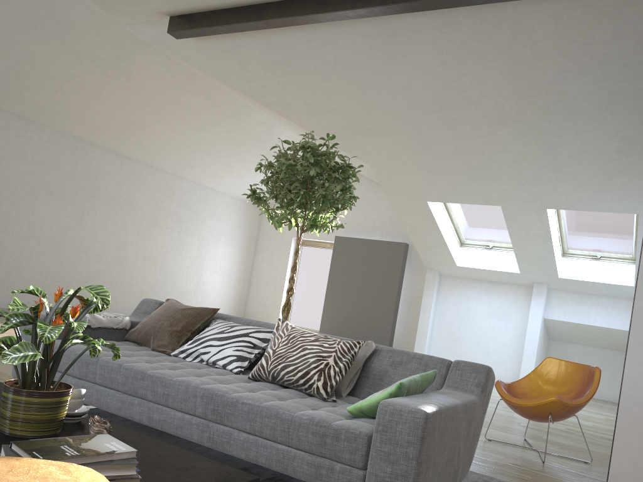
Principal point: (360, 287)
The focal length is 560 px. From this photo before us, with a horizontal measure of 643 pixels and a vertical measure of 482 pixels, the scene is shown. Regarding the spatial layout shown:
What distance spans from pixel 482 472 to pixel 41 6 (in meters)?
6.57

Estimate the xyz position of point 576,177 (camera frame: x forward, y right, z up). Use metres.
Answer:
(6.36, 2.47, 1.25)

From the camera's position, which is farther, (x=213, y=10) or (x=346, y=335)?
(x=346, y=335)

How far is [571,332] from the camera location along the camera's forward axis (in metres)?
9.16

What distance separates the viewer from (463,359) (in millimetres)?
9525

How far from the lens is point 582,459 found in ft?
14.0

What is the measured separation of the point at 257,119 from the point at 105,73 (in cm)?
244

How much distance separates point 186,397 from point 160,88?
6613 mm

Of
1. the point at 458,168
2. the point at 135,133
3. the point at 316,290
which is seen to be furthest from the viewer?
the point at 316,290

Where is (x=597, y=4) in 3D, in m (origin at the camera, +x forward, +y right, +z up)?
(4.42, 1.88, 2.24)

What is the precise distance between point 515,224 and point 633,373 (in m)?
4.53

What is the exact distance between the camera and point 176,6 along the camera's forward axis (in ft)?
18.2

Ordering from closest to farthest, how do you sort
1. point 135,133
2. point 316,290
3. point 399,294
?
point 135,133
point 399,294
point 316,290

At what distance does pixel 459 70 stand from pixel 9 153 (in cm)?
645

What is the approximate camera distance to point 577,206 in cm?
682

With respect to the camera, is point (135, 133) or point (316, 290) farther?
point (316, 290)

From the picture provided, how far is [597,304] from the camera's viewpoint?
28.4ft

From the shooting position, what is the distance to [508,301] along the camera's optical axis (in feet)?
30.4

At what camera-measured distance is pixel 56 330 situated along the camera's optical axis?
166cm

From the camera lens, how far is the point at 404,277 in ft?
36.5

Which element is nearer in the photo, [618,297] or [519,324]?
[618,297]

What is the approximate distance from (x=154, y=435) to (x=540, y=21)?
4381 mm

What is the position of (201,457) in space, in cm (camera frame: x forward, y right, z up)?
(175, -50, -54)
